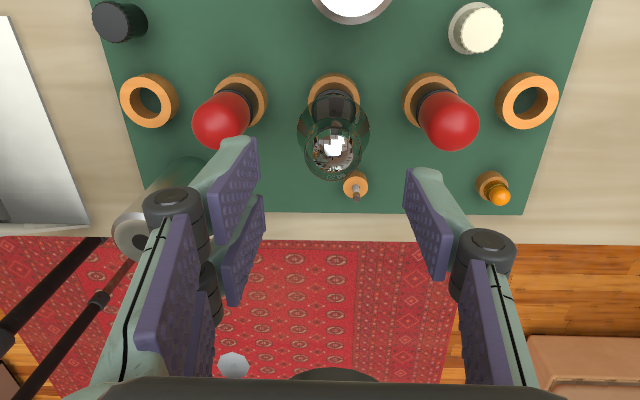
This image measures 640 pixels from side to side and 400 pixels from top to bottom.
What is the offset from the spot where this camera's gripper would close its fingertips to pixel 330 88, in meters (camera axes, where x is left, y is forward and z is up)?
(-0.003, 0.109, 0.080)

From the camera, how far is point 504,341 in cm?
6.9

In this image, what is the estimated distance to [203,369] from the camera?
3.29 inches

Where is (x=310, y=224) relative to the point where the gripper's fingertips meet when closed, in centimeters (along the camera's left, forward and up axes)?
(1.4, 22.1, -2.2)

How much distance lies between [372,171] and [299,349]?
5.089 ft

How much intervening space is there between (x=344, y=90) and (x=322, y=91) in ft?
0.051

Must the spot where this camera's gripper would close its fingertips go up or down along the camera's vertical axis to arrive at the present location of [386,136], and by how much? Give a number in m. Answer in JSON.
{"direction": "up", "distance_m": 0.057}

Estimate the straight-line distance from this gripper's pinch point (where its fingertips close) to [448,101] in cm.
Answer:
12.4

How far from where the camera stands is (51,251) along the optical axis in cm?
142.5

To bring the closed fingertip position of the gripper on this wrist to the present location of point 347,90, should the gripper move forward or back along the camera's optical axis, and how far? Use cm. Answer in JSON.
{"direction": "forward", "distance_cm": 11.7}

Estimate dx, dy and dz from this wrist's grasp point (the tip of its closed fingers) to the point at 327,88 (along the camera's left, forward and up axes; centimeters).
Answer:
(-0.1, 11.1, 8.1)

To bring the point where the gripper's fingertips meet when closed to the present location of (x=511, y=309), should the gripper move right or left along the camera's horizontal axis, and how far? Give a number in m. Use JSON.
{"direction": "right", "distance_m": 0.040}

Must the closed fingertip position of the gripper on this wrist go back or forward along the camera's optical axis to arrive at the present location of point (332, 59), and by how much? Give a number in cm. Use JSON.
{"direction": "forward", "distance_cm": 13.5}

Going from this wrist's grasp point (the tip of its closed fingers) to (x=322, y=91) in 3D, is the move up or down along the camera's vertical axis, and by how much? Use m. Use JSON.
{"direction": "up", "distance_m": 0.078}

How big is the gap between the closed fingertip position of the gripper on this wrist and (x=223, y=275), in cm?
4.7

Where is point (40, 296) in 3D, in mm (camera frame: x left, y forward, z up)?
(538, 670, -186)

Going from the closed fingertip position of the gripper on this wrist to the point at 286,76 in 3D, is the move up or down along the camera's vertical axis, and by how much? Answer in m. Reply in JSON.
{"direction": "up", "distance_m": 0.100}

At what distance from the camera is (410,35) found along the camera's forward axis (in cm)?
25.7

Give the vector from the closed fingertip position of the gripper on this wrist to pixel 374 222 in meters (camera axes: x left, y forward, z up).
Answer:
(-0.050, 0.216, -0.020)
